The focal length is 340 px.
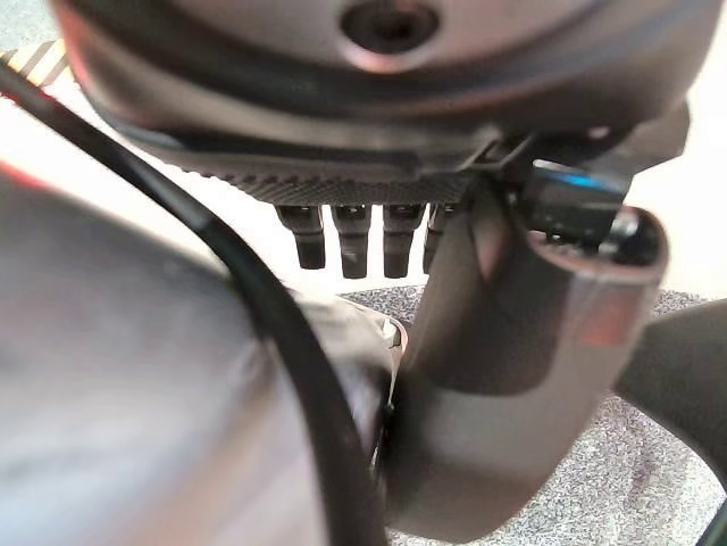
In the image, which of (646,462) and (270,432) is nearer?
(270,432)

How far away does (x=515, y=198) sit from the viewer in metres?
0.061

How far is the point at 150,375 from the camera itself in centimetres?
6.2

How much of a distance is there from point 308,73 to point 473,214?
39 millimetres

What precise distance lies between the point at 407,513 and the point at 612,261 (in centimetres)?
8.8

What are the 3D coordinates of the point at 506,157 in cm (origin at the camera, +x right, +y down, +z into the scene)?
(2.2, -2.3, 6.0)

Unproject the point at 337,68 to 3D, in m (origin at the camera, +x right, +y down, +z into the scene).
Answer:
(-0.006, -0.030, 0.048)

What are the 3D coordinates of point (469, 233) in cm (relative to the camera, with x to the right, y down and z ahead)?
(1.8, -1.1, 7.0)

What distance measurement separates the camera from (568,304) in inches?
2.45

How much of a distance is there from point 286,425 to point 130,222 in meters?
0.054

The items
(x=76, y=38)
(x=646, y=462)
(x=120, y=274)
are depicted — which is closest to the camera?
(x=76, y=38)

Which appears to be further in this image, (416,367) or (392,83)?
(416,367)

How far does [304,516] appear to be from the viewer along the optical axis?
6.4 cm

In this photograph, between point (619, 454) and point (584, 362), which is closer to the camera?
point (584, 362)

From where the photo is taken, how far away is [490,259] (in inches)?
2.58

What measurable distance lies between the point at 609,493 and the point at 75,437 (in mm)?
685

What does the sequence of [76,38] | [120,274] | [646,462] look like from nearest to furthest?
[76,38] < [120,274] < [646,462]

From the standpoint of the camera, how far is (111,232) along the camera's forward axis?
0.071 metres

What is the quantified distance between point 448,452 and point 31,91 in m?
0.122

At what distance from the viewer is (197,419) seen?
0.061m

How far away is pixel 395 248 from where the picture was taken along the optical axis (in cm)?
15.0

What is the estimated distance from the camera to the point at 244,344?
66 millimetres
